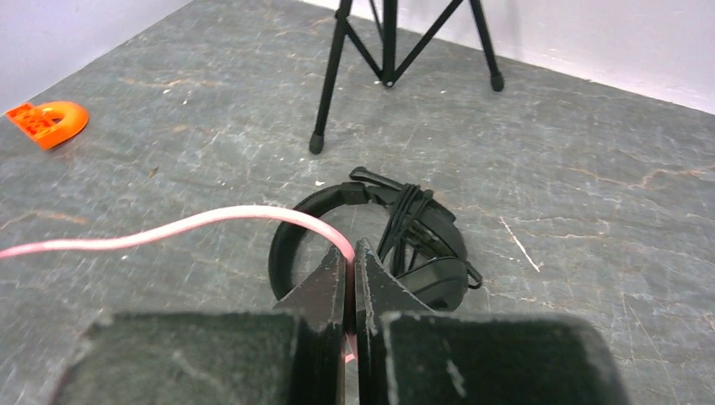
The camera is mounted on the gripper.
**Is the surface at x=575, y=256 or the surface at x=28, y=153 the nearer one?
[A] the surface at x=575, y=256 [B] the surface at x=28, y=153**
[A]

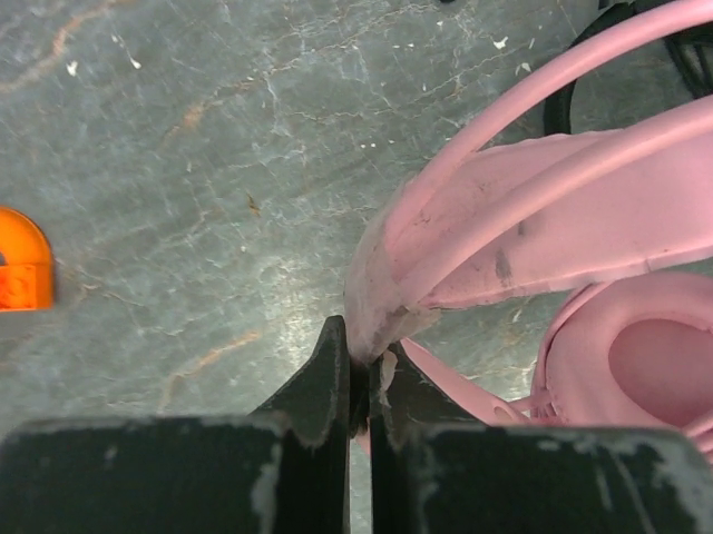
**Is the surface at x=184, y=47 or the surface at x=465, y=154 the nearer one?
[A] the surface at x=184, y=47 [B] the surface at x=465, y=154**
[B]

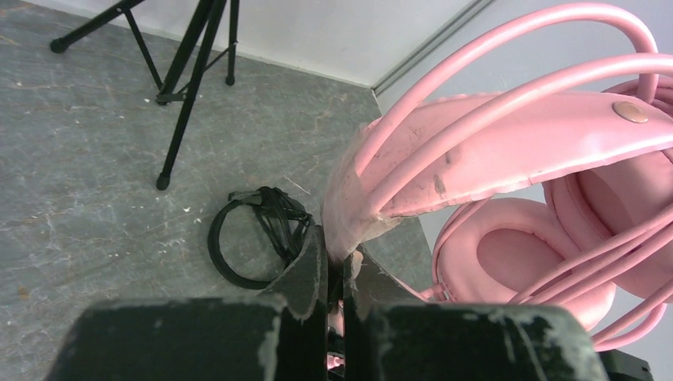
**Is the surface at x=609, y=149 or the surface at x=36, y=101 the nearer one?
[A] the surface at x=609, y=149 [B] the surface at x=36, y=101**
[A]

